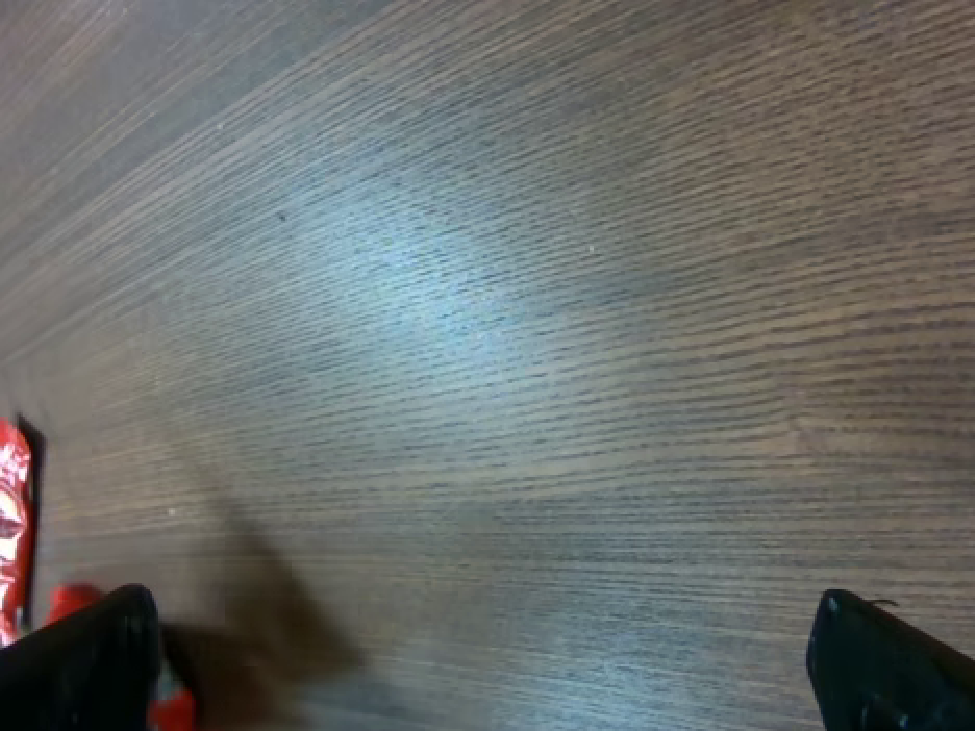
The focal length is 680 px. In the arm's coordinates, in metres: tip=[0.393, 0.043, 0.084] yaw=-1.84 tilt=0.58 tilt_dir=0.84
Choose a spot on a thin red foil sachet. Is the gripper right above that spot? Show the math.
Thin red foil sachet: pixel (7, 538)
Going straight down, the gripper lands at: (673, 451)
Offset right in the picture ≈ -0.377 m
Offset up in the picture ≈ -0.113 m
Picture right, in the arm's axes = (cos(yaw), sin(yaw)) = (cos(-1.84), sin(-1.84)) = (-0.266, -0.964)
Picture up, in the arm's axes = (-sin(yaw), cos(yaw)) = (0.964, -0.266)
Move = offset right × picture right + offset up × picture up = -0.377 × (-0.266, -0.964) + (-0.113) × (0.964, -0.266) = (-0.009, 0.393) m
Goal = tip + move = (0.393, 0.043) + (-0.009, 0.393) = (0.384, 0.436) m
Distance to move = √((-0.009)² + 0.393²) = 0.393 m
Lined up (within 0.02 m)? 0.393 ≥ 0.02, so no
